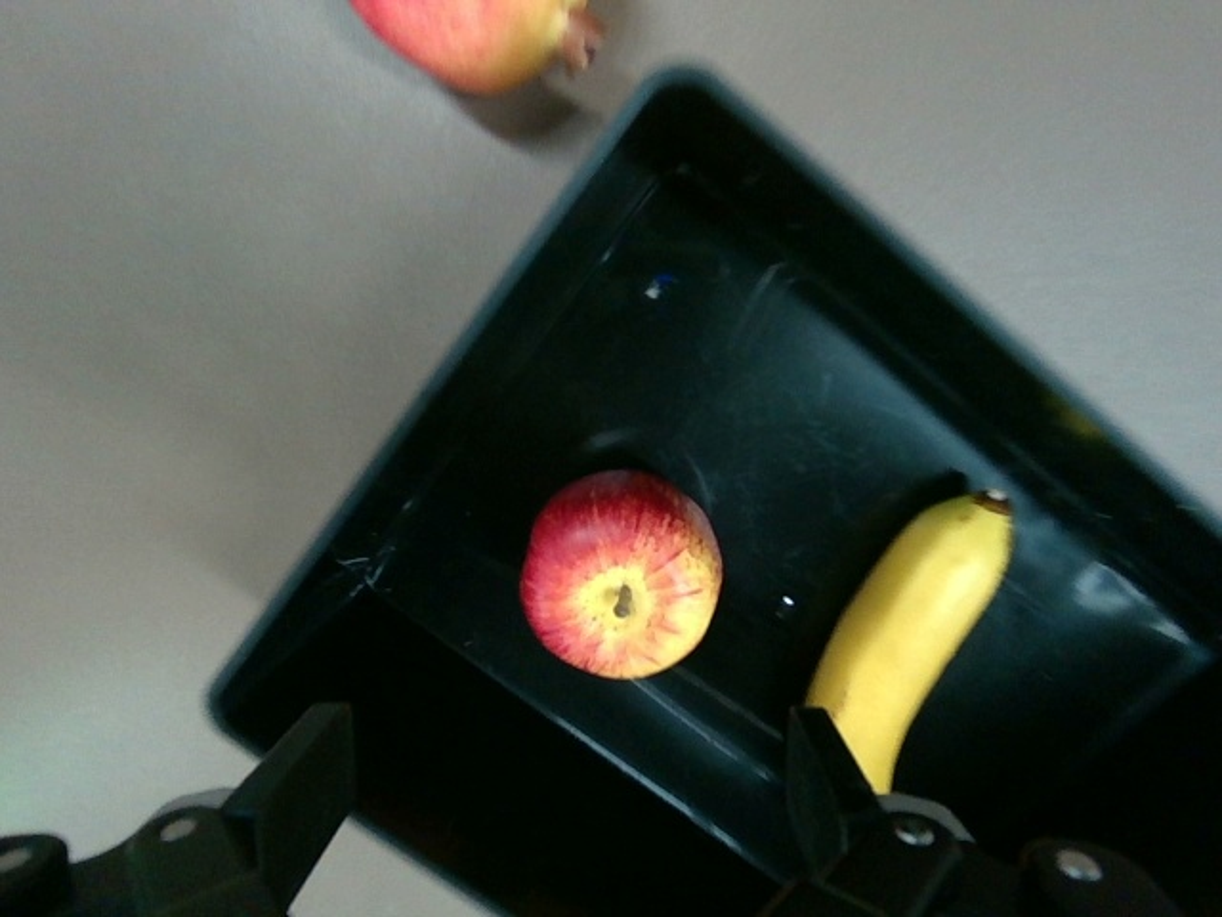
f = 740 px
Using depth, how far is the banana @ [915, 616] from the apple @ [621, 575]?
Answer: 11.4 cm.
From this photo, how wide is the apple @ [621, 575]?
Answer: 6.7 cm.
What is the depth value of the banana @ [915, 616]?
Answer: 27.4 cm.
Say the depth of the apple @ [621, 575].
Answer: 24.7 cm.
